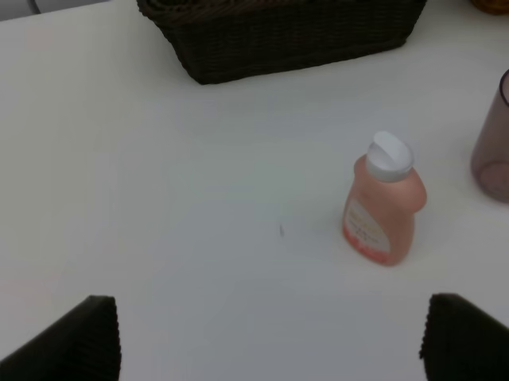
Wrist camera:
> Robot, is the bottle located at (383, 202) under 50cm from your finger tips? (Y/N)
Y
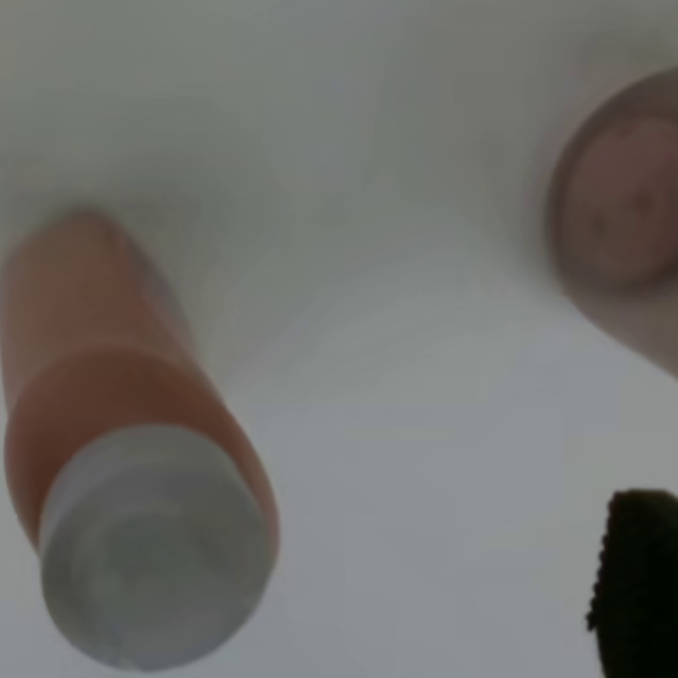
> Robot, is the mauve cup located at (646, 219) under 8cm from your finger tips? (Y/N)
N
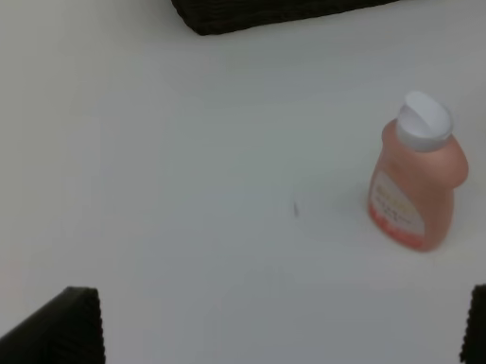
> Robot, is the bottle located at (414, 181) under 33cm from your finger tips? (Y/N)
Y
